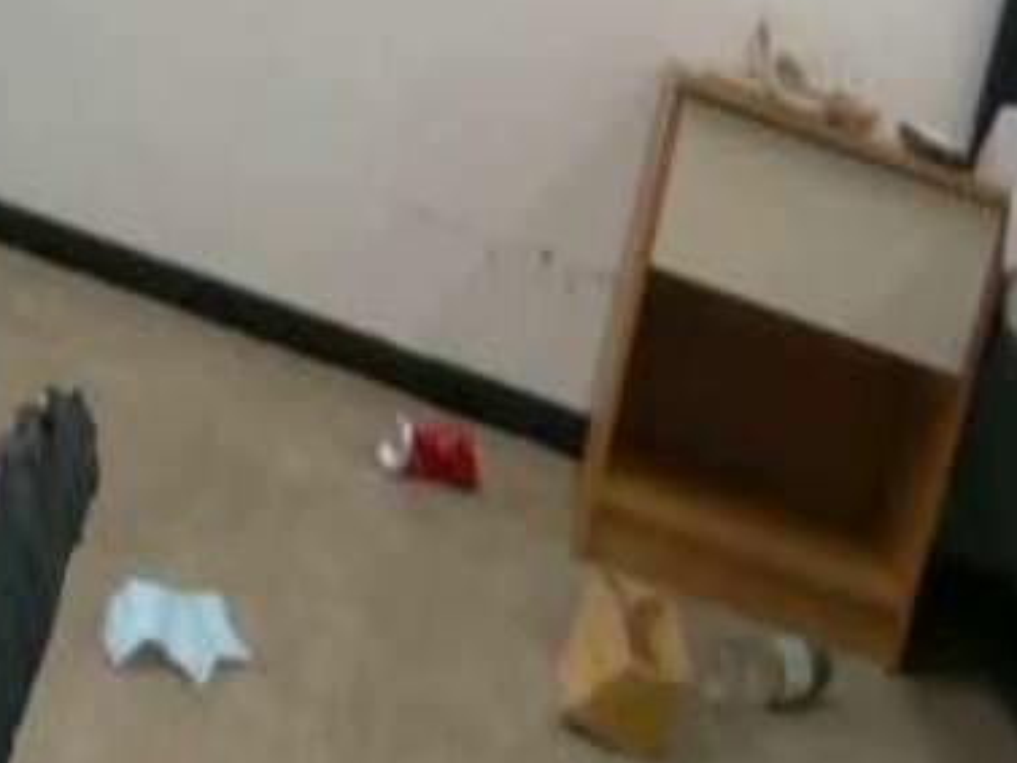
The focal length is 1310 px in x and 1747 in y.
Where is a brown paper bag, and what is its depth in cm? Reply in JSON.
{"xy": [621, 669], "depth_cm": 116.1}
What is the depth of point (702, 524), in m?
1.53
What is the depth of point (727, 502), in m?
1.60
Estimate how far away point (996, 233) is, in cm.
144.2
